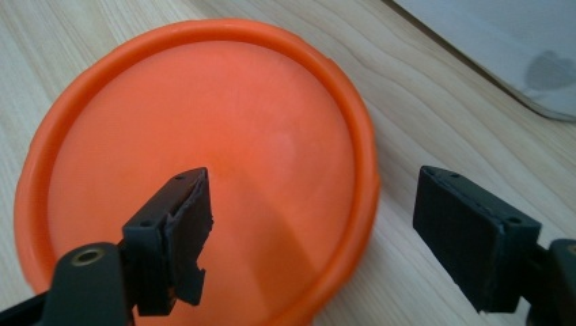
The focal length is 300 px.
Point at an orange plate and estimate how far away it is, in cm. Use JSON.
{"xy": [216, 95], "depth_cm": 14.3}
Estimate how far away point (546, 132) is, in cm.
13.8
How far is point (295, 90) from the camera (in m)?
0.14
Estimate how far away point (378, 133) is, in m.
0.14
